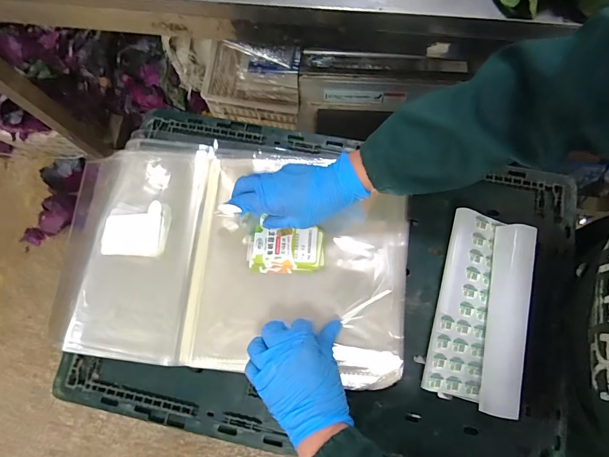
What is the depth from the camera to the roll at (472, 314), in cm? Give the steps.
Opposite edges: (519, 223), (481, 412)
Actual size parallel to the image plane ≈ 22.2 cm
Size in the image = √((519 - 481)² + (412 - 223)²) = 193 px
Focal length ≈ 360 px
Distance from the camera = focal length · actual size / size in the image = 360 · 22.2 / 193 = 41.4 cm
